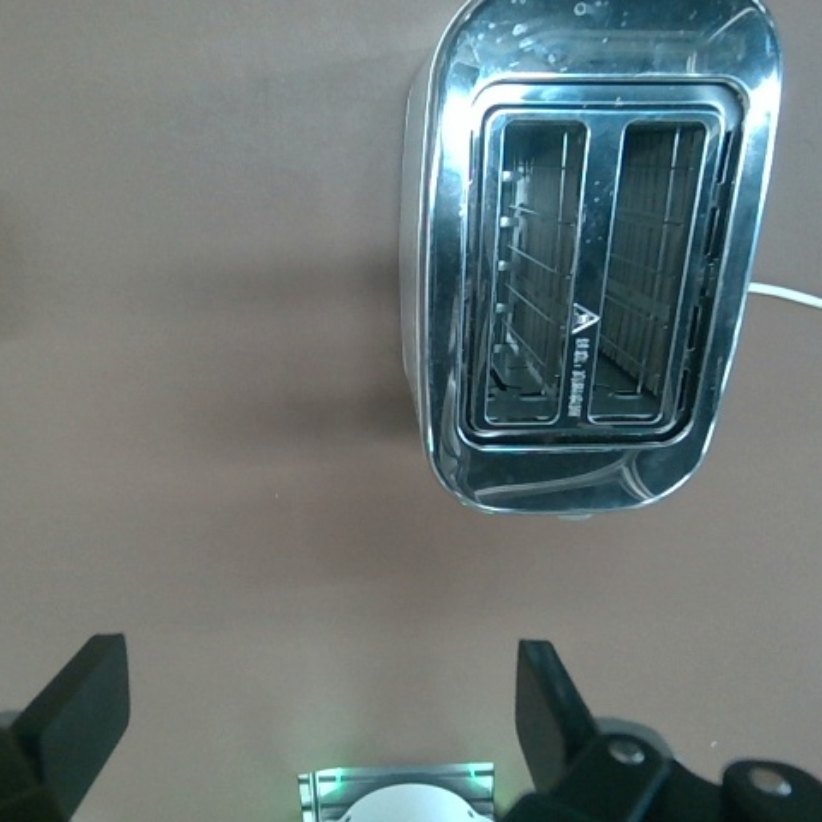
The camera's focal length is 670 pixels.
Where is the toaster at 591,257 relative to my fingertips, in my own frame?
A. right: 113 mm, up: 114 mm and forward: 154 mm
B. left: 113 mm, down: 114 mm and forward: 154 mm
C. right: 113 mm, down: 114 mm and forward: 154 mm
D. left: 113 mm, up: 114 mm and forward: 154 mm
A
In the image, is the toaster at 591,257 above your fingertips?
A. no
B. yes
B
